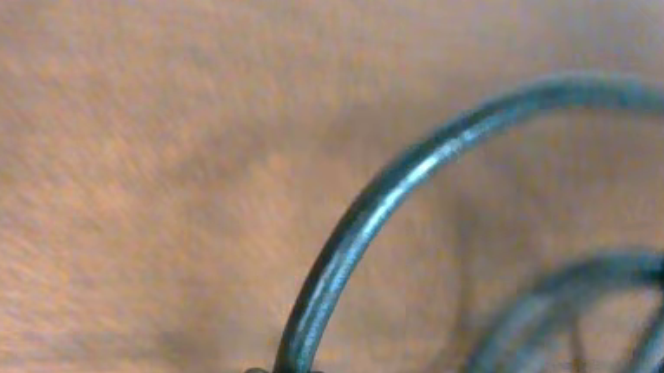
**Question:** How far into the scene is pixel (538, 2), counting from the camera?
[1] 8.4 centimeters [2] 31.5 centimeters [3] 16.2 centimeters [4] 4.3 centimeters
**Answer:** 2

**Question:** Tell me the distance from the camera to pixel (337, 245).
[1] 9.3 centimeters [2] 5.2 centimeters
**Answer:** 1

**Question:** Of pixel (411, 330) and pixel (477, 104), which sits deeper in the scene?
[1] pixel (477, 104) [2] pixel (411, 330)
**Answer:** 1

**Question:** If I'm looking through this camera, how far away is pixel (657, 198)?
[1] 66.0 centimeters [2] 43.6 centimeters [3] 28.8 centimeters
**Answer:** 3

**Question:** In this photo, does pixel (446, 172) lie less than 10 centimeters from the point the shot was taken from?
[1] Yes [2] No
**Answer:** 2

